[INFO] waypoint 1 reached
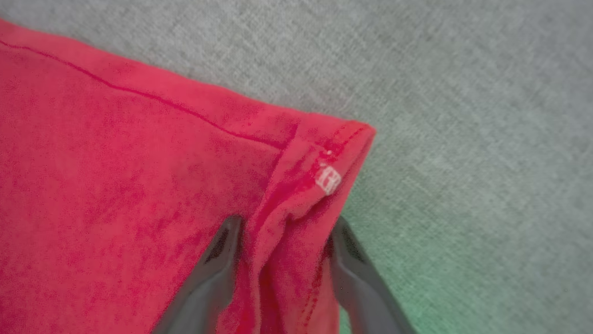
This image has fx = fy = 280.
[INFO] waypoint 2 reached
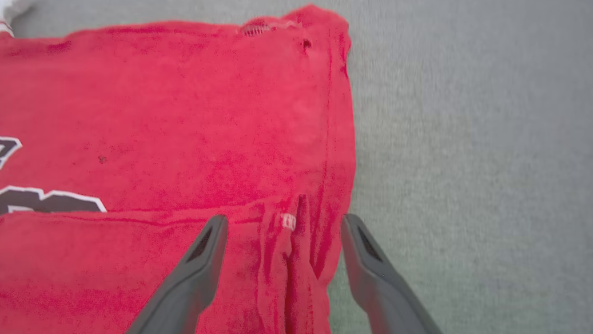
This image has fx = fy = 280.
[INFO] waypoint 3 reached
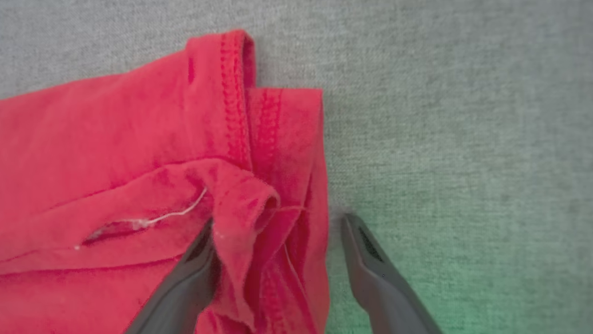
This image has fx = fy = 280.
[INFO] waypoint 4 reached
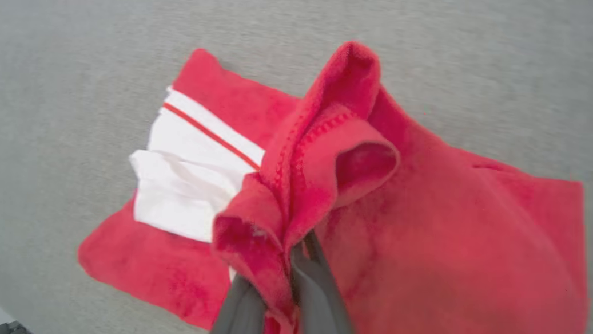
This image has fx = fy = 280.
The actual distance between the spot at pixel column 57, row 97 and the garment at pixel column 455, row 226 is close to 12 in.
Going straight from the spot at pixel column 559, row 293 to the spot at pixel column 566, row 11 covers 7 in.
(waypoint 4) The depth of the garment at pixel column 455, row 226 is 6 in.
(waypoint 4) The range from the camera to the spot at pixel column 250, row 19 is 8 in.
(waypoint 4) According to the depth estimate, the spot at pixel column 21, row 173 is 8 in from the camera.
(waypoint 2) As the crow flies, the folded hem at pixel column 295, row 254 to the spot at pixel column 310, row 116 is 3 in.
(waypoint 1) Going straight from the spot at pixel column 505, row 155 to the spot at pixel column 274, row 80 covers 3 in.
